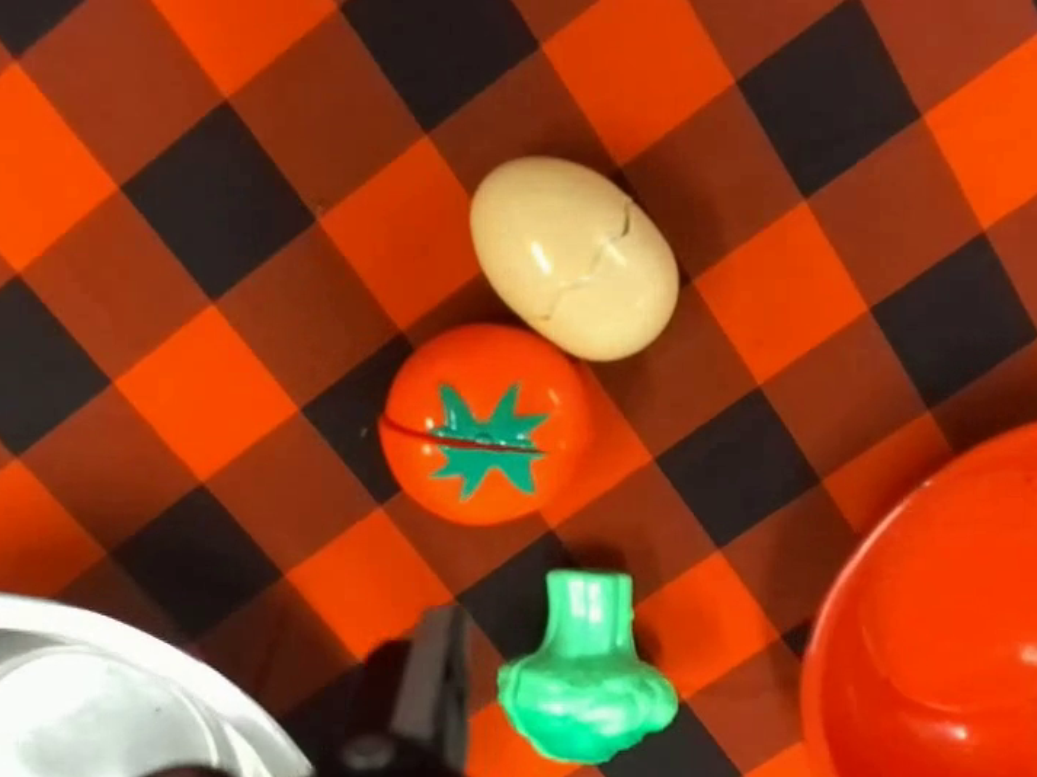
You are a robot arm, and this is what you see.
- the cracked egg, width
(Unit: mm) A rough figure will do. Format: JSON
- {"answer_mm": 43}
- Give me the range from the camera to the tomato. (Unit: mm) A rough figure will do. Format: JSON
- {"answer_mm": 289}
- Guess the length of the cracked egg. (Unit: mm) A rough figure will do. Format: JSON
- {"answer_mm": 64}
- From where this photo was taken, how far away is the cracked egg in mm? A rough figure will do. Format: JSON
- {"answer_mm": 283}
